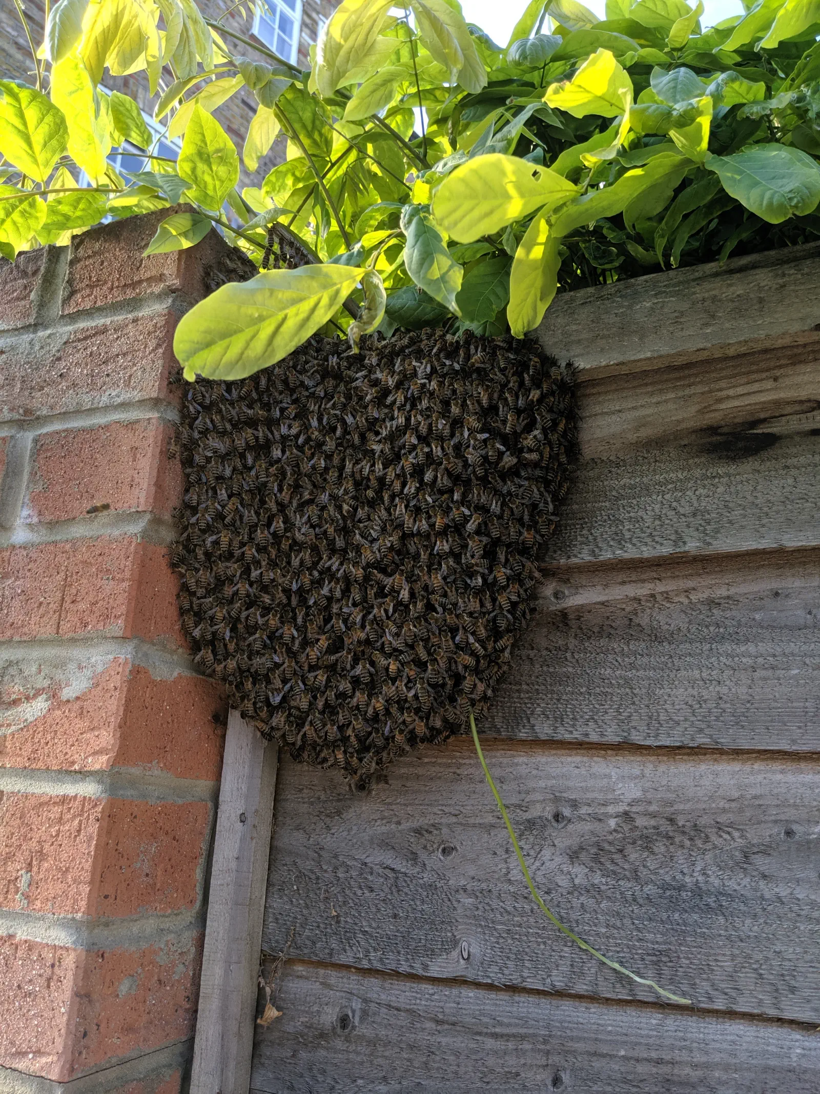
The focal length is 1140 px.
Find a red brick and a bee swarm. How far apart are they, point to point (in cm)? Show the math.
Red brick: pixel (135, 270), depth ≈ 80.7 cm
Bee swarm: pixel (370, 534), depth ≈ 73.5 cm
Offset in the image plane ≈ 25.3 cm
Depth offset = 80.7 - 73.5 = 7.2 cm
Total distance = sqrt(offset in the image plane^2 + depth offset^2) = sqrt(25.3^2 + 7.2^2) = 26.3 cm
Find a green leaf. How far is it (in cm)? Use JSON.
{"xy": [259, 319], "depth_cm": 60.7}
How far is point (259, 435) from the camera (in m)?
0.782
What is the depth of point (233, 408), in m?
0.790
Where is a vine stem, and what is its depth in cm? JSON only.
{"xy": [545, 906], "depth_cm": 69.6}
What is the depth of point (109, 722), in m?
0.715
